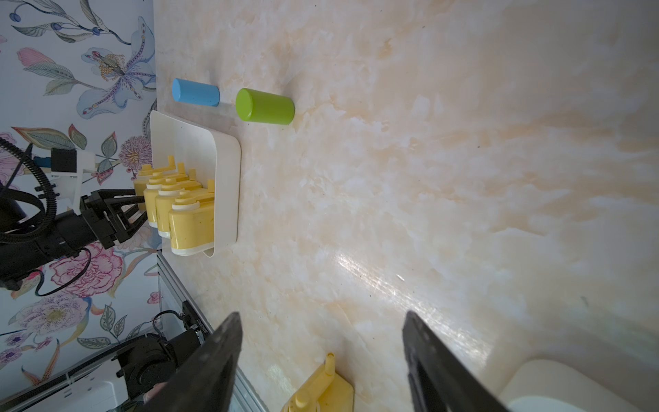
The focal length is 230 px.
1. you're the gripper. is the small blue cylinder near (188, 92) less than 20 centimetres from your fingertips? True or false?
False.
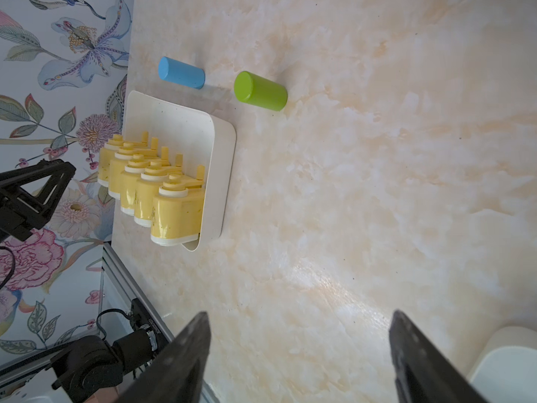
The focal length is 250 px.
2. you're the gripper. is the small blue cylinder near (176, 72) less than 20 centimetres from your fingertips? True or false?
False.
